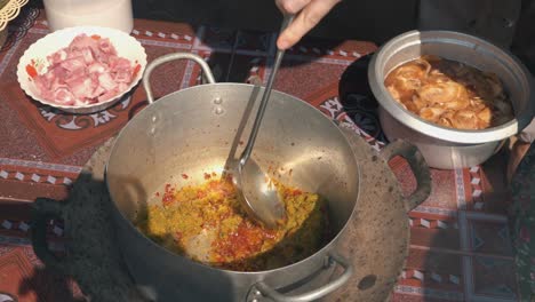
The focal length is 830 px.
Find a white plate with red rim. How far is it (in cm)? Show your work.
Pixel: (63, 40)
Edges: (17, 70), (145, 54)
Span in pixels = sqrt((145 - 17)^2 + (70 - 54)^2) = 129 px
Actual span ≈ 19.3 cm
Depth = focal length * actual span / span in pixels = 830 * 19.3 / 129 = 124.2 cm
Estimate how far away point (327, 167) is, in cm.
105.2
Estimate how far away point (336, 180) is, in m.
1.04
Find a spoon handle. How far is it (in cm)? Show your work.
Pixel: (265, 95)
Edges: (242, 164), (290, 15)
Span in pixels = sqrt((290 - 242)^2 + (164 - 15)^2) = 157 px
Actual span ≈ 18.4 cm
Depth = focal length * actual span / span in pixels = 830 * 18.4 / 157 = 97.3 cm
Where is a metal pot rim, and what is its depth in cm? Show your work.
Pixel: (225, 270)
Edges: (111, 151), (353, 213)
Span in pixels = sqrt((353 - 111)^2 + (213 - 151)^2) = 250 px
Actual span ≈ 25.7 cm
Depth = focal length * actual span / span in pixels = 830 * 25.7 / 250 = 85.3 cm
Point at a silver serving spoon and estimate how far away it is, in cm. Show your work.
Pixel: (252, 173)
Edges: (256, 219), (286, 15)
Span in pixels = sqrt((286 - 256)^2 + (219 - 15)^2) = 206 px
Actual span ≈ 25.5 cm
Depth = focal length * actual span / span in pixels = 830 * 25.5 / 206 = 102.7 cm
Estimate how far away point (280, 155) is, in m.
1.10
